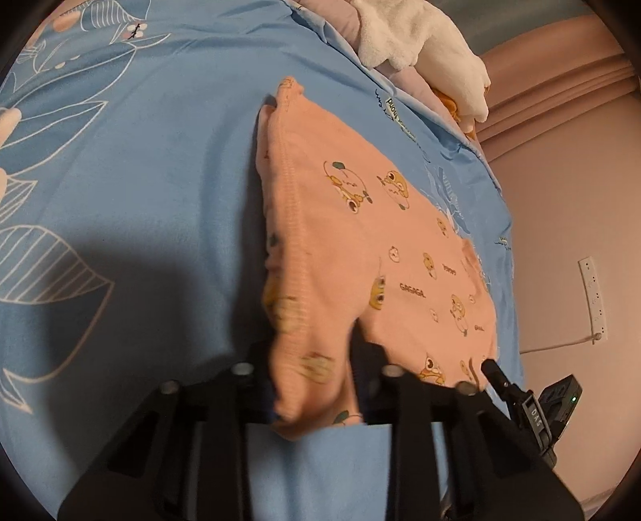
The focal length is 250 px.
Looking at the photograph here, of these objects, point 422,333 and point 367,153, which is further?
point 367,153

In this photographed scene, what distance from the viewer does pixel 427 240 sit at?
0.23 m

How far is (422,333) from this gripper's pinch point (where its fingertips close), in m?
0.09

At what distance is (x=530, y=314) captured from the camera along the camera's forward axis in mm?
872

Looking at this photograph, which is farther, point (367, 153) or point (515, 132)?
point (515, 132)

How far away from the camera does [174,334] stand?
0.263 feet

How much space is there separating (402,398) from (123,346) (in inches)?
3.86

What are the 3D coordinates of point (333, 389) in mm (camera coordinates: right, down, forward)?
(4, 46, 81)

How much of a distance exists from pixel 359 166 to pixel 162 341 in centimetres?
17.9

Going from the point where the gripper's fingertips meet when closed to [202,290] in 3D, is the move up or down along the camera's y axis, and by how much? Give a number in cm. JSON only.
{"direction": "up", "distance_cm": 2.3}

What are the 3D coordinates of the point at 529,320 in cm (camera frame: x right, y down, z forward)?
(102.2, 28.3, 86.3)

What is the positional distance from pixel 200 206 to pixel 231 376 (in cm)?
7.6

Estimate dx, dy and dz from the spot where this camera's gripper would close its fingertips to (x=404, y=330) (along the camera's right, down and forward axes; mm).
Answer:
(54, 10, 20)

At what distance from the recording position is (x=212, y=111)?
0.12m

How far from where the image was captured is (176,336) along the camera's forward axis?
80mm

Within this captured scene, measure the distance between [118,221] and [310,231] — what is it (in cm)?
8.5

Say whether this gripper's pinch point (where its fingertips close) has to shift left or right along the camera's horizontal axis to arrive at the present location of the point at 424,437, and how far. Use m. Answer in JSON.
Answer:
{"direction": "right", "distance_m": 0.027}

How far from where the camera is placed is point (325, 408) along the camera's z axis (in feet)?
0.26

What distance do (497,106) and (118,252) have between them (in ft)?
5.49

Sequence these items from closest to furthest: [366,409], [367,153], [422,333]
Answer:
[366,409], [422,333], [367,153]

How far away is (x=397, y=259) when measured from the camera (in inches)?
7.06

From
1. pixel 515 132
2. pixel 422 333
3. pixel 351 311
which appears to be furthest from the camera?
pixel 515 132

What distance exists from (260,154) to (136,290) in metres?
0.10

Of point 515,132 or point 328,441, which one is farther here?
point 515,132

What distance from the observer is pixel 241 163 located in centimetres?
12.6

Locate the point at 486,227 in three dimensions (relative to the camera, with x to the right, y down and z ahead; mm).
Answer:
(459, -96, 571)

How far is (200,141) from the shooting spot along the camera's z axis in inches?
4.36
